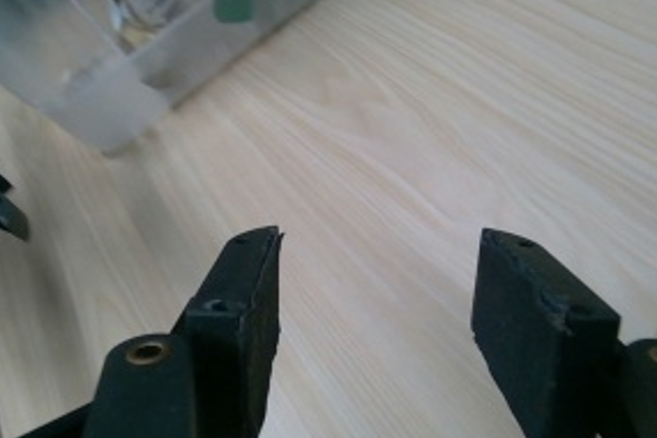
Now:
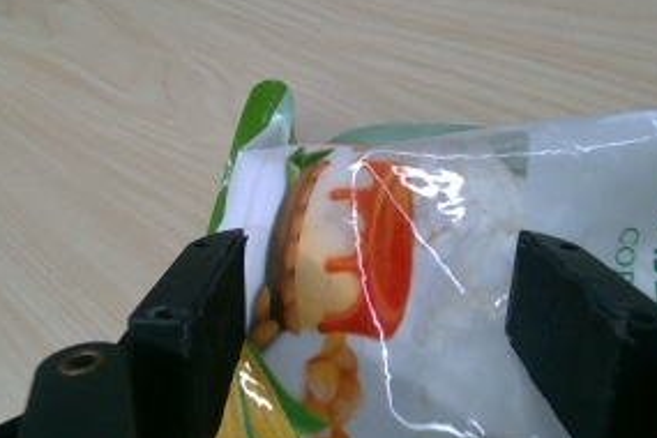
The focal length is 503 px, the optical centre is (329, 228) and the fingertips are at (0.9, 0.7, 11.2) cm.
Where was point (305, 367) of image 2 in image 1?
out of view
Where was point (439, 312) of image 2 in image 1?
out of view
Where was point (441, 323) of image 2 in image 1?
out of view
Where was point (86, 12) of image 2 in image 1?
[405, 117]
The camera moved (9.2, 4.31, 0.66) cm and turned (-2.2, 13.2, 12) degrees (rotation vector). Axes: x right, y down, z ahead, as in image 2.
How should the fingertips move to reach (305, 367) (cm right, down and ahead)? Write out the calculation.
Same point in image 1: out of view, so can't triangulate
Estimated depth: about 10.1 cm
Right of the camera = (x - centre x) * depth / focal length = (305 - 329) * 10.1 / 503 = -0.5 cm
Down from the camera = (y - centre y) * depth / focal length = (367 - 228) * 10.1 / 503 = 2.8 cm
Offset = (right, down, depth) - fingertips = (-0.5, 2.8, 10.1) - (0.9, 0.7, 11.2) = (-1.4, 2.1, -1.1) cm
If I closed now, would that point be between the fingertips? maybe
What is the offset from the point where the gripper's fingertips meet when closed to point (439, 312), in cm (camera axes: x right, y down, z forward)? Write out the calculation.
Same point in image 1: out of view, so can't triangulate
Estimated depth: about 10.1 cm
Right of the camera = (x - centre x) * depth / focal length = (439 - 329) * 10.1 / 503 = 2.2 cm
Down from the camera = (y - centre y) * depth / focal length = (312 - 228) * 10.1 / 503 = 1.7 cm
Offset = (right, down, depth) - fingertips = (2.2, 1.7, 10.1) - (0.9, 0.7, 11.2) = (1.3, 1.0, -1.1) cm
If I closed now, would that point be between the fingertips? yes
